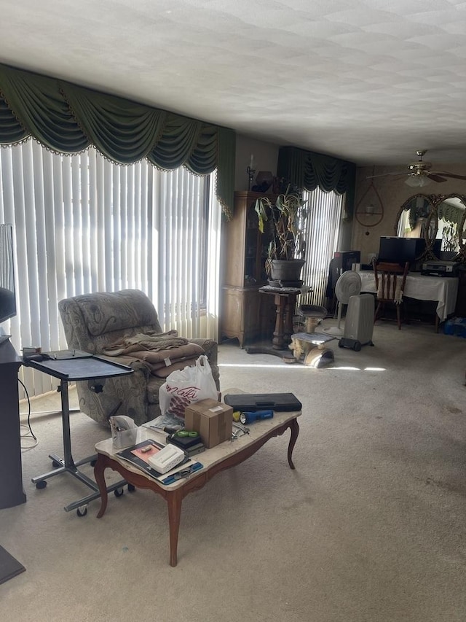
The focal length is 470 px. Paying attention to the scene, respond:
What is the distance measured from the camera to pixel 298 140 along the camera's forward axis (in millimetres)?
5449

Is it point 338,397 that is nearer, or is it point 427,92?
point 427,92

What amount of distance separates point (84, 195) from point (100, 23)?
158 centimetres

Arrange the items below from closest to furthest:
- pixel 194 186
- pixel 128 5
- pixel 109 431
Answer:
1. pixel 128 5
2. pixel 109 431
3. pixel 194 186

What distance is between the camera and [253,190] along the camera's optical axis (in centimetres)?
534

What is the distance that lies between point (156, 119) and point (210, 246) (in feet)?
4.99

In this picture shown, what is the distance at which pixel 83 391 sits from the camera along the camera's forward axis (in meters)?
3.14

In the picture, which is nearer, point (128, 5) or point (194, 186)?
point (128, 5)

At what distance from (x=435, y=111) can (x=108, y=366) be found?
3.32 m

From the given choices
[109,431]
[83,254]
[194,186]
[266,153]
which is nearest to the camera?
[109,431]

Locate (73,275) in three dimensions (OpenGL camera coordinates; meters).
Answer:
(-1.26, 0.28, -3.72)

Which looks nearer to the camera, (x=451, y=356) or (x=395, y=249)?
(x=451, y=356)

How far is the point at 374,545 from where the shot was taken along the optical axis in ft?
6.99

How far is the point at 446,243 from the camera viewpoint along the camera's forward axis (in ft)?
22.8

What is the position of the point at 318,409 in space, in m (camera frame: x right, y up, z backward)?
(0.66, -0.76, -3.64)

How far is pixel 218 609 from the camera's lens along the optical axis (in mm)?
1742

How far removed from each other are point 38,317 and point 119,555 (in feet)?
6.71

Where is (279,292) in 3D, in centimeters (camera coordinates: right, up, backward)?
(49, 20, -495)

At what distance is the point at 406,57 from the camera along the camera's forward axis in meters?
2.62

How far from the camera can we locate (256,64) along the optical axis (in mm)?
2818

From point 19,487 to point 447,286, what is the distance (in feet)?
18.2

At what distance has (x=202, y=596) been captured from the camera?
1798mm

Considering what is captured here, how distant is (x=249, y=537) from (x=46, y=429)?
1.67 m
